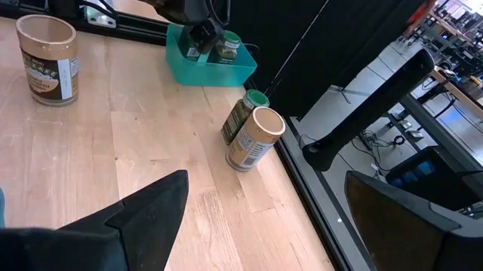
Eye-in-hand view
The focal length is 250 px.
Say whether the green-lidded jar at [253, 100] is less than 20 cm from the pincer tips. No.
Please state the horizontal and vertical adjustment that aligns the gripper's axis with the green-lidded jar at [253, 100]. Right by 0.7 cm and down by 3.1 cm.
